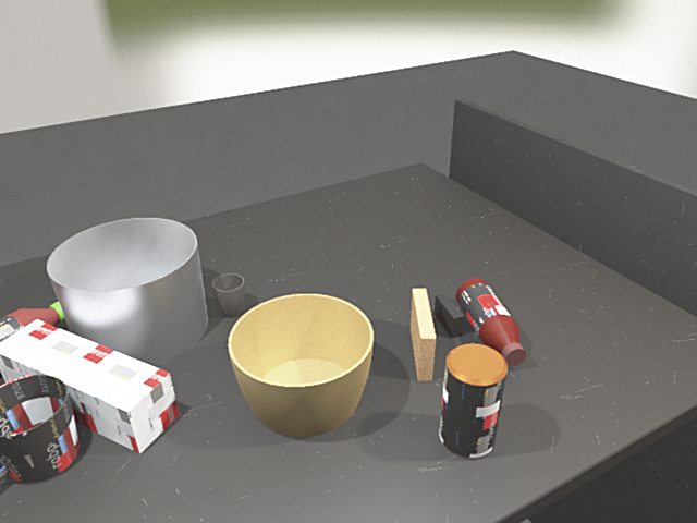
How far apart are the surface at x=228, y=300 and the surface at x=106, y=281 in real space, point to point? approx. 8 in
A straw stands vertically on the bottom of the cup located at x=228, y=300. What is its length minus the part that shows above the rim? approx. 2 in
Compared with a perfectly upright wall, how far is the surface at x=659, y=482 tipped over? approx. 0 deg
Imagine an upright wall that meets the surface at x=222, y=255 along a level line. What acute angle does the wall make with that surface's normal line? approx. 0 deg
